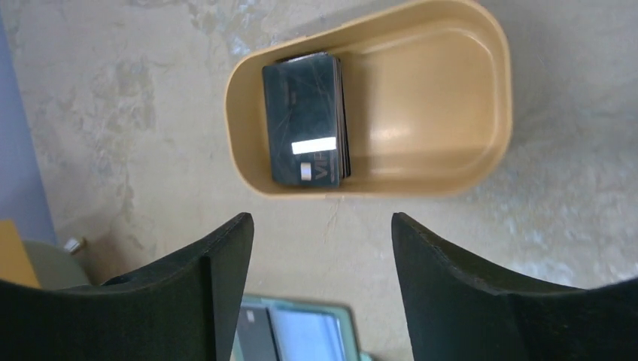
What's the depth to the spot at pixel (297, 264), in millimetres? about 296 mm
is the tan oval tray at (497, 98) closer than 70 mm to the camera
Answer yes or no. no
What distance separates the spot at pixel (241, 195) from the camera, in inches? about 12.5 in
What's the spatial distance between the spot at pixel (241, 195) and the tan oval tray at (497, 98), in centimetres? about 23.1 cm
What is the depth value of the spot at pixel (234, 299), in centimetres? about 12.0 cm
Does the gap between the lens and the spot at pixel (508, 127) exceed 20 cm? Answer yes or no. no
